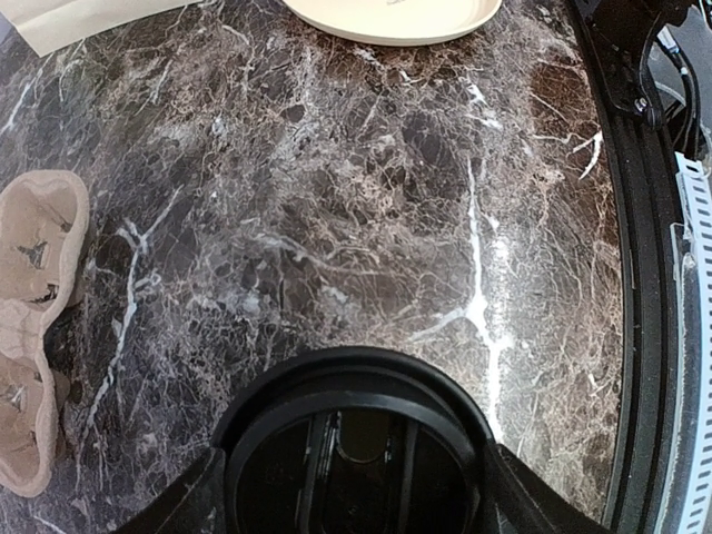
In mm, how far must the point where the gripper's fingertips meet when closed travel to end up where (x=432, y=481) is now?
21

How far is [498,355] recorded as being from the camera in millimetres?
210

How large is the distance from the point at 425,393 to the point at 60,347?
25.5 cm

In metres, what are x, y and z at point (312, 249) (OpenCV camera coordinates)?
(-0.021, -0.011, 0.227)

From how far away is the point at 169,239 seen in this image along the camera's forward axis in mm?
231

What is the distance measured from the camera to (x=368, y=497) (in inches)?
3.50

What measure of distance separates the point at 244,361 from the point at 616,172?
297 mm

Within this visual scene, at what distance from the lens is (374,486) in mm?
89

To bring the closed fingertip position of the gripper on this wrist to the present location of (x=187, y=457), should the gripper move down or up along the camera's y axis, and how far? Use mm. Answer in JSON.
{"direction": "down", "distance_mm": 61}

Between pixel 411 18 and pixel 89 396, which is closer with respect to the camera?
pixel 89 396

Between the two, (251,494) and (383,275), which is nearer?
(251,494)

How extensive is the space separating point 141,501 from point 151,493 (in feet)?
0.037

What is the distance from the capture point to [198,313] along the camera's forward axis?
8.62 inches

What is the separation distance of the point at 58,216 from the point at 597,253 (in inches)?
14.94

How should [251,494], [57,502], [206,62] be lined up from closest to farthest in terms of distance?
[251,494] → [57,502] → [206,62]

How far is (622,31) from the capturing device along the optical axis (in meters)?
0.230

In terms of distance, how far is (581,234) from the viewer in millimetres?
226

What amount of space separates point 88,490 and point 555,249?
1.171 feet

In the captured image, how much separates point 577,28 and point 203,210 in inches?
14.95

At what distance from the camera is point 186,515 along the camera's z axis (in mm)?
59

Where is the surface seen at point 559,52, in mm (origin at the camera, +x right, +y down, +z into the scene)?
(189, -192, 266)

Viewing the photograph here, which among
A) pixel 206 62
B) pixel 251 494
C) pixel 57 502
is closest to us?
pixel 251 494

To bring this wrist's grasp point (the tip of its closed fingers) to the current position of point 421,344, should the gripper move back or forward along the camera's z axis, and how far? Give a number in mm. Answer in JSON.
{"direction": "forward", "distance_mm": 120}

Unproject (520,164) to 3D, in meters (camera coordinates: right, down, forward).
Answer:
(0.120, -0.072, 0.238)

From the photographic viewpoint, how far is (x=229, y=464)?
0.083 m

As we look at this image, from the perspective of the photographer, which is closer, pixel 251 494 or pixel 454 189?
pixel 251 494

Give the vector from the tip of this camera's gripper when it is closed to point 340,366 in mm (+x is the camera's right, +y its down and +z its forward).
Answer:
(-4, -28, 5)
